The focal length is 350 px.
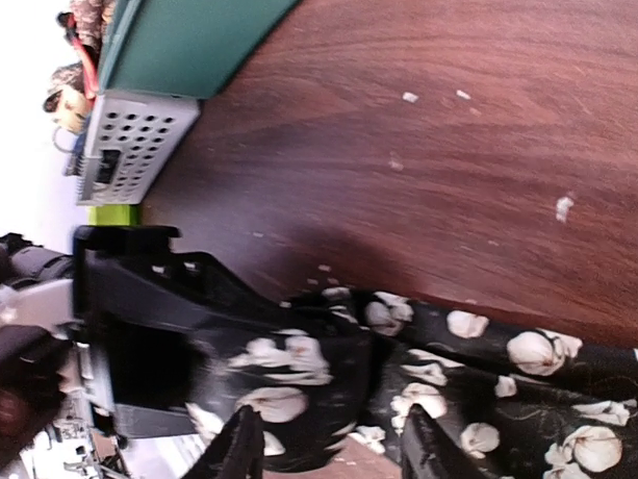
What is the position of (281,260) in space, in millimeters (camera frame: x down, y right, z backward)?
(11, -19, -175)

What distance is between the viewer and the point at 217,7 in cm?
15.0

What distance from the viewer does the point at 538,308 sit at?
86mm

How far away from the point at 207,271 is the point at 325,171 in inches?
2.84

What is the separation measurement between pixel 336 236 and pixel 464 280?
59 mm

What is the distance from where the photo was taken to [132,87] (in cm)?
19.1

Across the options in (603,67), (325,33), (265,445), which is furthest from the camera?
(325,33)

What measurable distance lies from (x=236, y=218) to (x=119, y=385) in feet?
0.389

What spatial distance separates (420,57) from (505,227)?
0.225 feet

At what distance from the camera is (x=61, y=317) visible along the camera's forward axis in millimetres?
135

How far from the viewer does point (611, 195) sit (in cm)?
7.0

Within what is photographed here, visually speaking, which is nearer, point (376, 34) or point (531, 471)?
point (531, 471)

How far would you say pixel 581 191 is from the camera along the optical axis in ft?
0.252

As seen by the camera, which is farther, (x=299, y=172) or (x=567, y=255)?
(x=299, y=172)

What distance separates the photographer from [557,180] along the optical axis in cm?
8.2

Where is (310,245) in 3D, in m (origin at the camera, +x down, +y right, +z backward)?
(0.003, -0.004, -0.159)

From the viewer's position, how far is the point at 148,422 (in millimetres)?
122
